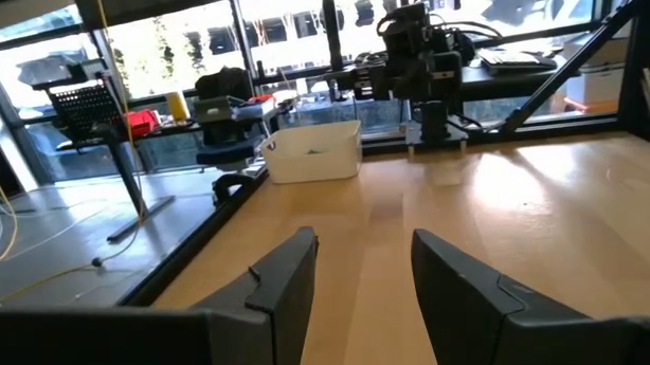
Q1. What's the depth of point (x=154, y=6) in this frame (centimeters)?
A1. 341.5 centimeters

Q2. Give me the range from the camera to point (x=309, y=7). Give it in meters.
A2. 3.251 meters

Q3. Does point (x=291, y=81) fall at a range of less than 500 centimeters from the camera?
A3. yes

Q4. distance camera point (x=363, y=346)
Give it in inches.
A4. 11.4 inches

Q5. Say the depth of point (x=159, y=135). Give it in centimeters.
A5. 229.5 centimeters

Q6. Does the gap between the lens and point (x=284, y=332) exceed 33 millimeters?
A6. yes

